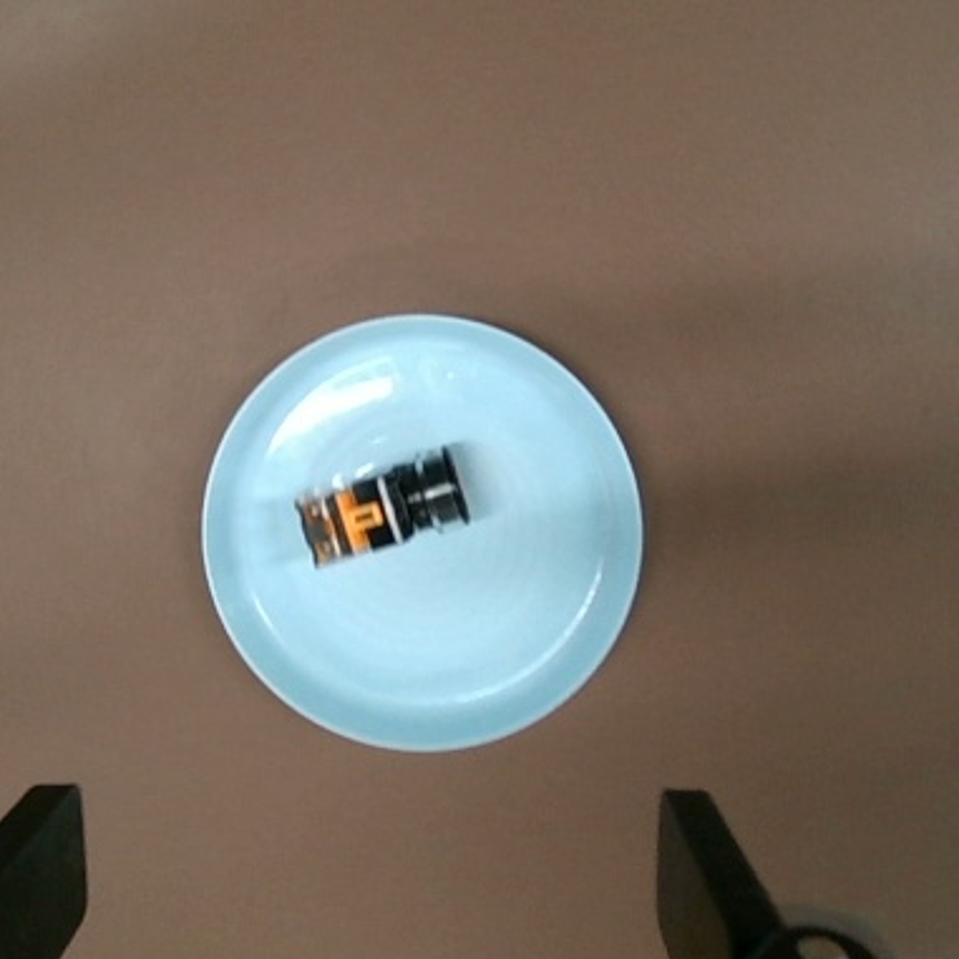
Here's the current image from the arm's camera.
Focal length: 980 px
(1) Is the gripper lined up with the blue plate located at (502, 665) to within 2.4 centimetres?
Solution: No
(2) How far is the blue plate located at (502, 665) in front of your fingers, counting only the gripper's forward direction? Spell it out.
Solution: Twenty-six centimetres
